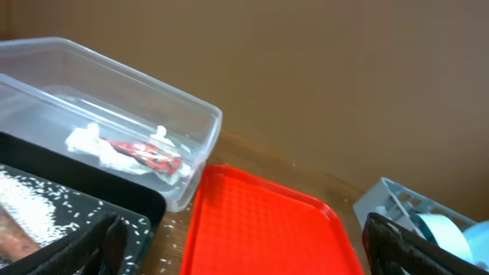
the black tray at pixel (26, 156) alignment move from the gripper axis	Left 26.8 cm and down 8.0 cm.
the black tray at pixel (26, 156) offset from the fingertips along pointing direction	19.0 cm.
